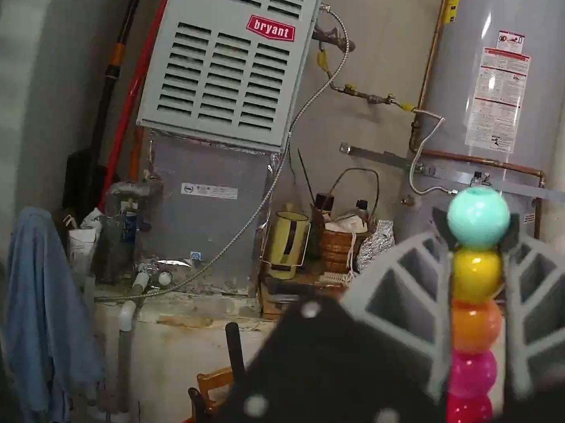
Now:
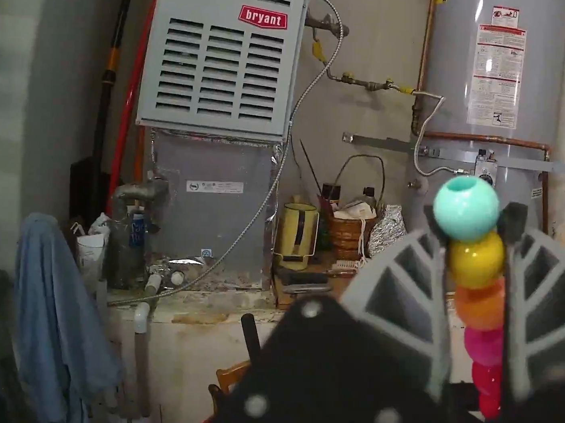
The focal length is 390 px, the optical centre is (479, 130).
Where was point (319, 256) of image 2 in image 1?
[307, 267]
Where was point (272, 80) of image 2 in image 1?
[274, 91]
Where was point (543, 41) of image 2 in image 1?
[546, 68]
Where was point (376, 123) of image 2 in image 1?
[375, 137]
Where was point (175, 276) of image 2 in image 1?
[163, 277]
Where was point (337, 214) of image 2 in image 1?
[329, 226]
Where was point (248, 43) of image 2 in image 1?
[254, 52]
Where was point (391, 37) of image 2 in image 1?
[397, 52]
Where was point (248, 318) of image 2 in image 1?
[232, 326]
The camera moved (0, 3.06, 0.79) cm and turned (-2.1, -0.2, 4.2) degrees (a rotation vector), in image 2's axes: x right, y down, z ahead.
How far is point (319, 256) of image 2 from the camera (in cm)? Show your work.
Same point in image 1: (307, 267)
Lens distortion: too large to triangulate
Depth by eye ≈ 133.3 cm
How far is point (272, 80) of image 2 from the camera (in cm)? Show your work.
Same point in image 1: (274, 91)
Lens distortion: too large to triangulate
Depth by eye ≈ 94.4 cm
